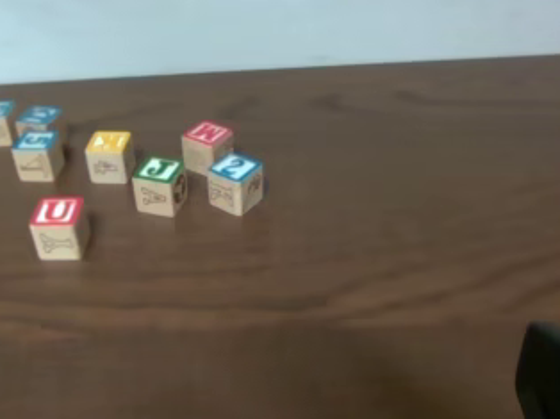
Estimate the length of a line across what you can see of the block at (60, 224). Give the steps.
True span ≈ 4.0 cm
Edge pixels: (60, 198), (60, 259)
Apparent span = 259 - 198 = 61 px
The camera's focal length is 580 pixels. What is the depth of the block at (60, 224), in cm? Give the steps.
Distance = focal length * true span / apparent span = 580 * 4.0 / 61 = 38.0 cm
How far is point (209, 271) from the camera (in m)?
0.372
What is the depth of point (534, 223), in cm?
39.0
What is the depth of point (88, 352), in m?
0.325
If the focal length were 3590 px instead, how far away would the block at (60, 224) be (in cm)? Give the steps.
Distance = focal length * true span / apparent span = 3590 * 4.0 / 61 = 235.4 cm
